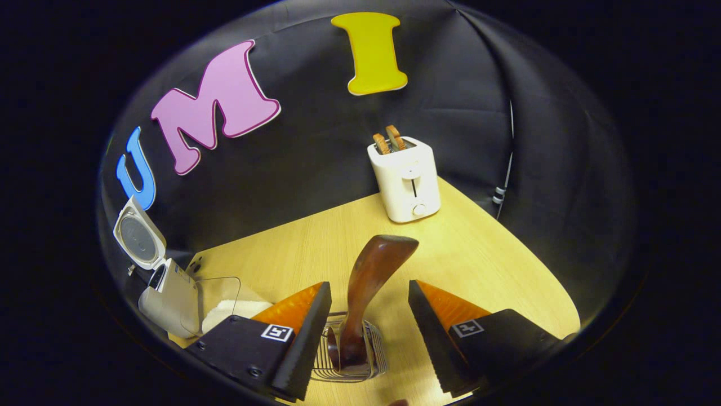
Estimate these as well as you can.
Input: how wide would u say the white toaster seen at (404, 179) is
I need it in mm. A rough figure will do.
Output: 118
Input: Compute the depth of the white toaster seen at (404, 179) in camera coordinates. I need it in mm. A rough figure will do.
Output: 317
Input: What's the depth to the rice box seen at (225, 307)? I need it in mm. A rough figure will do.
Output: 241
